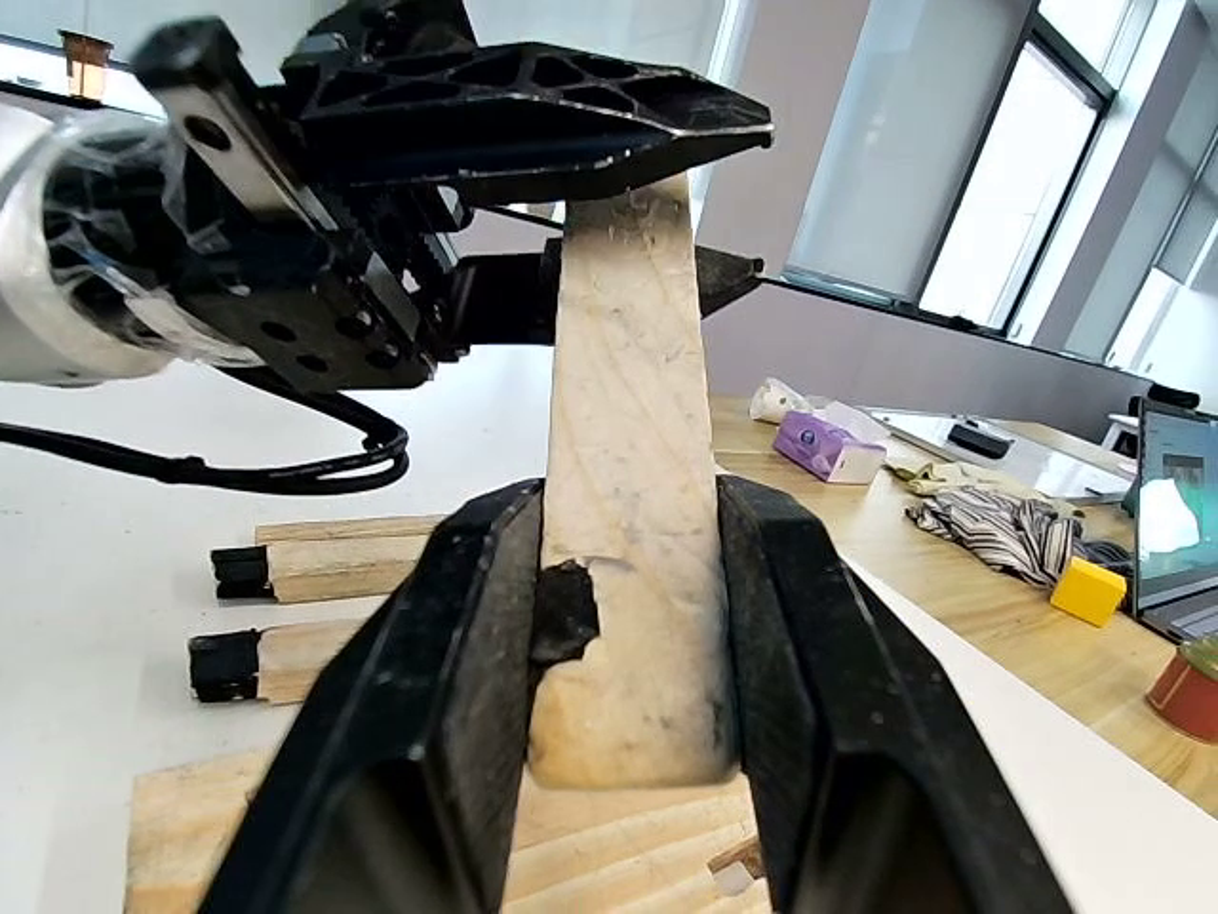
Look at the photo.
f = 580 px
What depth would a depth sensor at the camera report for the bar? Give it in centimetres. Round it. 10 cm
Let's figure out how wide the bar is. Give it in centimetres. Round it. 3 cm
